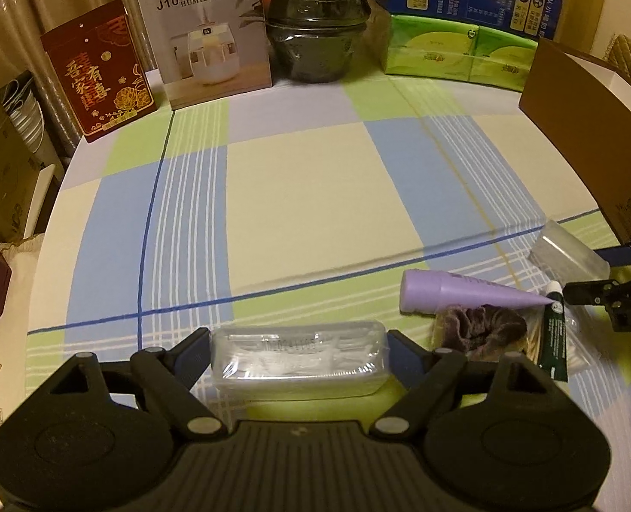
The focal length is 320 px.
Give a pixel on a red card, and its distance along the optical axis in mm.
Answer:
(99, 90), 280 mm

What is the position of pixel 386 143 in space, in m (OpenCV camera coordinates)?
(0.072, -0.114, 0.306)

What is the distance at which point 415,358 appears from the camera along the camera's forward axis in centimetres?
10.8

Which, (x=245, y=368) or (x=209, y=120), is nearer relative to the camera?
(x=245, y=368)

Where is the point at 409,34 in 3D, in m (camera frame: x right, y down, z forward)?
(0.127, -0.288, 0.332)

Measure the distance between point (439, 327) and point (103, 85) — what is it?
0.418 meters

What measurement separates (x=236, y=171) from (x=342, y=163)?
0.326 ft

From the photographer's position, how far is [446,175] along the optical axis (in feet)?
0.925

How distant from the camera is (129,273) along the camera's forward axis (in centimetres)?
22.7

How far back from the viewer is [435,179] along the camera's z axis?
0.914 feet

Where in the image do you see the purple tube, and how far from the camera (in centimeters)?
(459, 292), 18.6 centimeters

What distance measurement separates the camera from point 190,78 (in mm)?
324

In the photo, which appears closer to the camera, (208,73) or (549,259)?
(549,259)

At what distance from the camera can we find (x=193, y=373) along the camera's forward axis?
0.370ft

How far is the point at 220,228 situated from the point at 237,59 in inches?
8.94

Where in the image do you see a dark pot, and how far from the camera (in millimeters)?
(318, 38), 306 millimeters

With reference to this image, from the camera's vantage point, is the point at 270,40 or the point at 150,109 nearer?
the point at 270,40

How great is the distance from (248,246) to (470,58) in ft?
1.324

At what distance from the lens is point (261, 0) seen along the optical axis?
286 millimetres

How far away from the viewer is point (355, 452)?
0.053 meters

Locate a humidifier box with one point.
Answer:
(206, 43)
